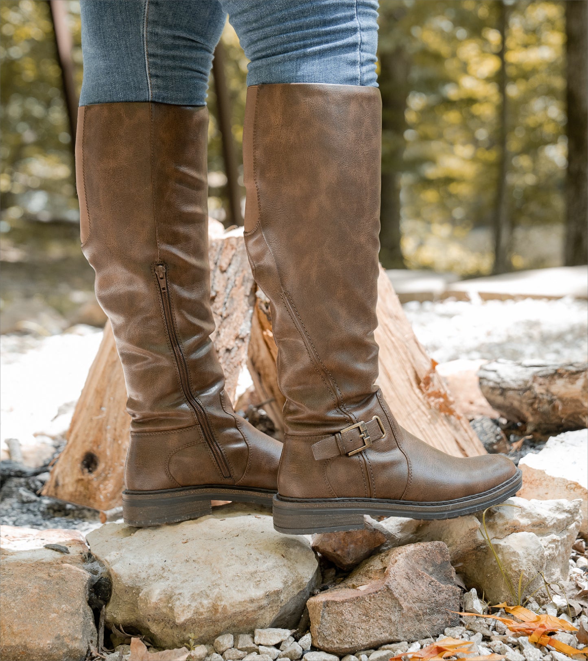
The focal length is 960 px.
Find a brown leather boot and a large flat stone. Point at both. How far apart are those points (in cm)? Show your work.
Brown leather boot: at (339, 318), depth ≈ 100.8 cm
Large flat stone: at (206, 576), depth ≈ 103.2 cm
Difference across the image ≈ 31.0 cm
Depth difference = 103.2 - 100.8 = 2.4 cm
Distance = √(difference across the image² + depth difference²) = √(31.0² + 2.4²) = 31.1 cm
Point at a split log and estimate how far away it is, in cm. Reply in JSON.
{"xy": [108, 391], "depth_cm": 141.9}
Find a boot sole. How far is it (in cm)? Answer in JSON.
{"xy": [358, 507], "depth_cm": 104.6}
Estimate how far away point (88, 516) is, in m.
1.42
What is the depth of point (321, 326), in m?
1.01
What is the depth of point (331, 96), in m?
0.96
